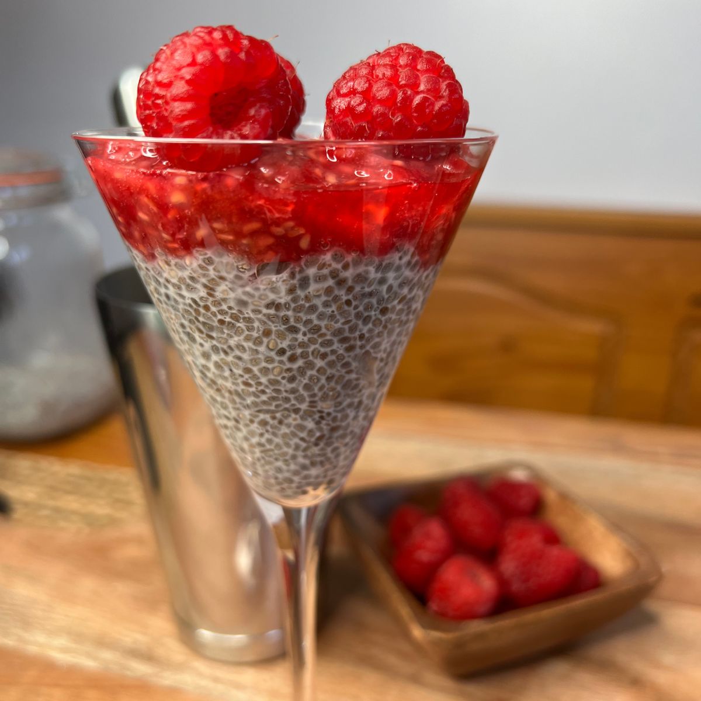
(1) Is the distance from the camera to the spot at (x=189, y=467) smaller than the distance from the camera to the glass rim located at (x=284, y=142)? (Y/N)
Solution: N.
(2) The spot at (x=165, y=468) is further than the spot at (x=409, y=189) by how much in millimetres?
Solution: About 85 mm.
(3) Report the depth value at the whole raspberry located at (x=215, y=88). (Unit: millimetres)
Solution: I'd estimate 192 mm.
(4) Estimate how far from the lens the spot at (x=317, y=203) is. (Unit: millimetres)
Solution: Somewhere near 193 mm.
